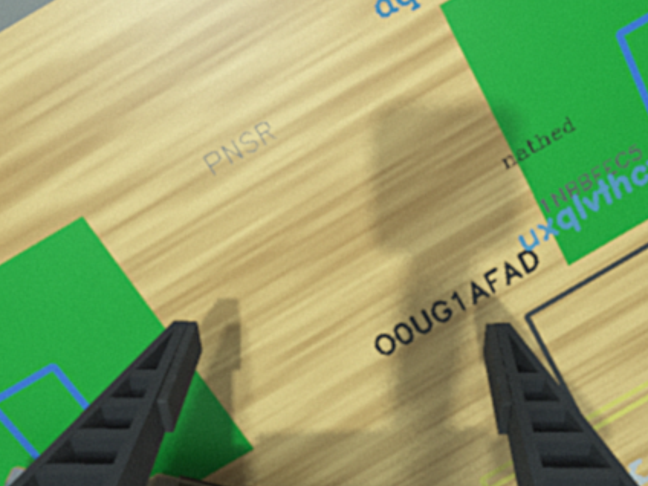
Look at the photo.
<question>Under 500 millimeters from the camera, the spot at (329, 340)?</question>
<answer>Yes.</answer>
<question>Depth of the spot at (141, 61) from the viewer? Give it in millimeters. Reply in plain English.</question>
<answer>The spot at (141, 61) is at a depth of 195 millimeters.</answer>
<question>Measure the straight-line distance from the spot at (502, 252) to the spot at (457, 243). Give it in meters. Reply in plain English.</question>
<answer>The spot at (457, 243) lies at a distance from the spot at (502, 252) of about 0.016 meters.</answer>
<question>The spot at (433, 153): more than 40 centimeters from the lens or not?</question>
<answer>No.</answer>
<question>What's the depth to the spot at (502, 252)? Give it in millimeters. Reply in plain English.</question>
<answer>Measured from the camera, the spot at (502, 252) is 216 millimeters away.</answer>
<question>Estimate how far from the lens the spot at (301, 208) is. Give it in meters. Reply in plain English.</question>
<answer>The range from the camera to the spot at (301, 208) is 0.208 meters.</answer>
